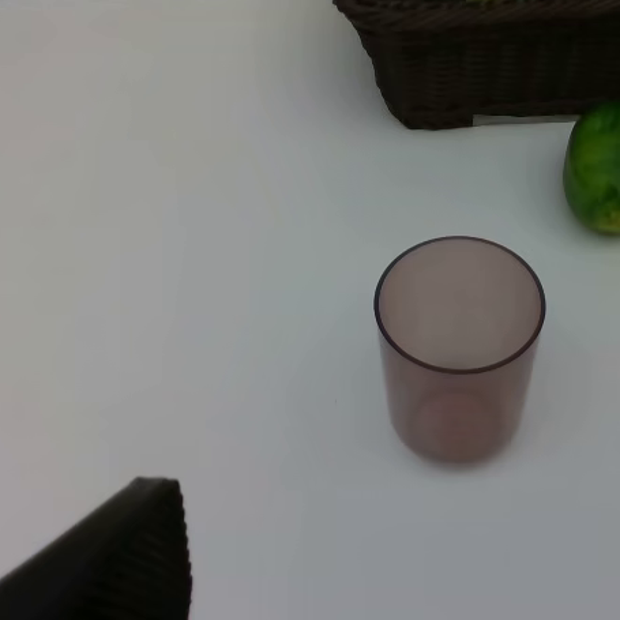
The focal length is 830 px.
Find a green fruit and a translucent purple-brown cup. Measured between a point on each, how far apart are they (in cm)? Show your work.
Green fruit: pixel (619, 164), depth ~ 44.8 cm
Translucent purple-brown cup: pixel (458, 299), depth ~ 38.0 cm
Gap across the image ~ 11.5 cm
Depth gap = 44.8 - 38.0 = 6.8 cm
Distance = sqrt(gap across the image**2 + depth gap**2) = sqrt(11.5**2 + 6.8**2) = 13.4 cm
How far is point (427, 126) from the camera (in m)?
0.546
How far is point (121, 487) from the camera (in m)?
0.399
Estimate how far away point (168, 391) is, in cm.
43.2
